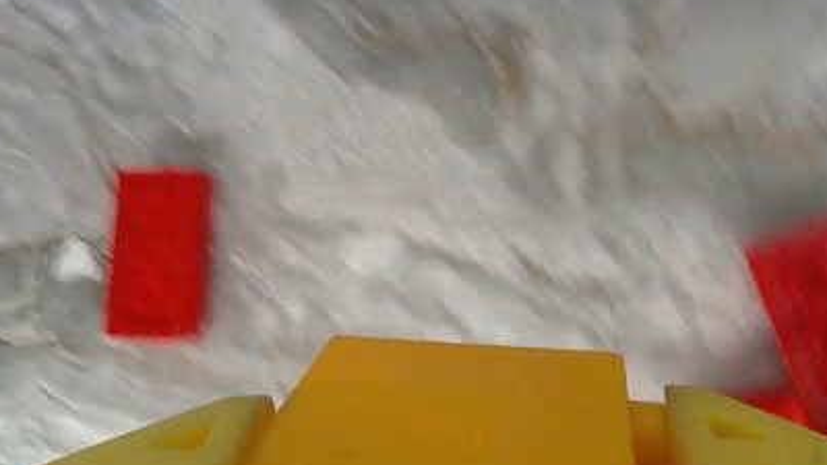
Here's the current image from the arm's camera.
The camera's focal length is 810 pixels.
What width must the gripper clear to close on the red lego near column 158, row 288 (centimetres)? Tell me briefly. Around 3.7 cm, I'd say.
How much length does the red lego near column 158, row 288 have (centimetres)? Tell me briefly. Estimated 6.2 cm.
